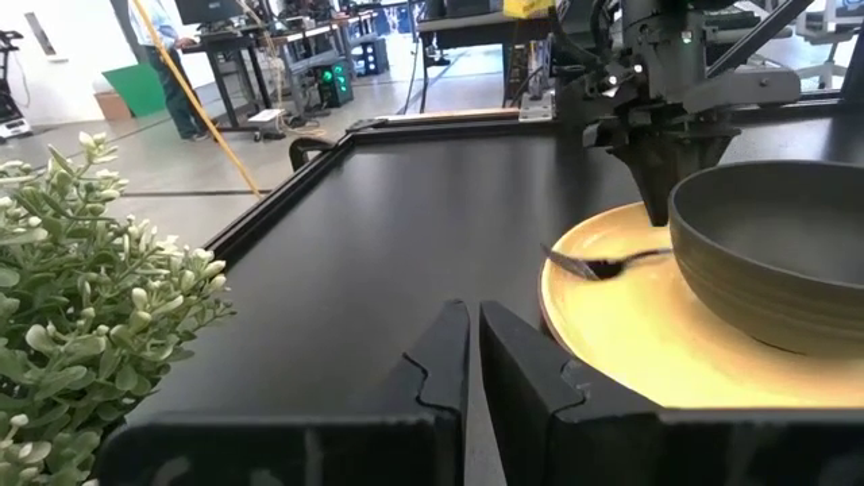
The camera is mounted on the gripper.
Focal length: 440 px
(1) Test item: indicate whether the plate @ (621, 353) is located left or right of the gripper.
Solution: It's right for the plate @ (621, 353).
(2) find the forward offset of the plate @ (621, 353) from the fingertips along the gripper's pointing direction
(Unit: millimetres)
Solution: 126 mm ahead.
